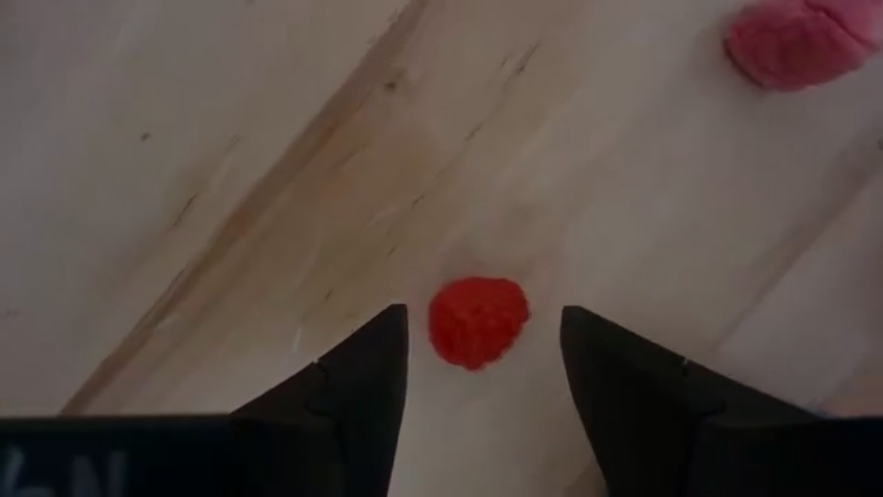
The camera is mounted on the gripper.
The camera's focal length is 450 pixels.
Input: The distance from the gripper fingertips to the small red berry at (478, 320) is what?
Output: 0.3 cm.
